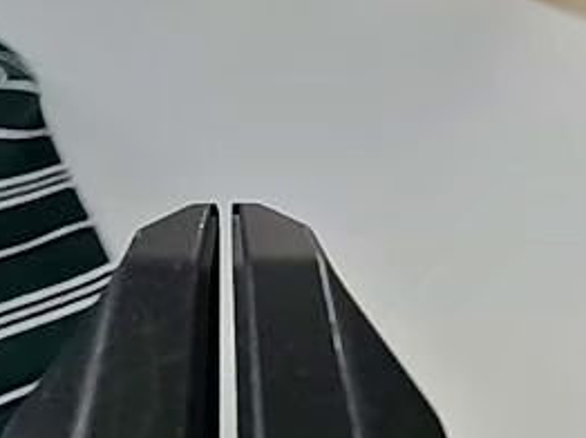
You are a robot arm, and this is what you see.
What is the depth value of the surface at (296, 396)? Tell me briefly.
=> About 6.3 cm from the camera.
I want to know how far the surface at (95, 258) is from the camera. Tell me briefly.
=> Roughly 18.7 cm.
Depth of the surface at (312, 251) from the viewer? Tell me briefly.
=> Close to 7.9 cm.
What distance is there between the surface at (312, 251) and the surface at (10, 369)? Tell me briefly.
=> Best guess: 11.0 cm.
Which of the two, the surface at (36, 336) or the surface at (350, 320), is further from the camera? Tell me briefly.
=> That would be the surface at (36, 336).
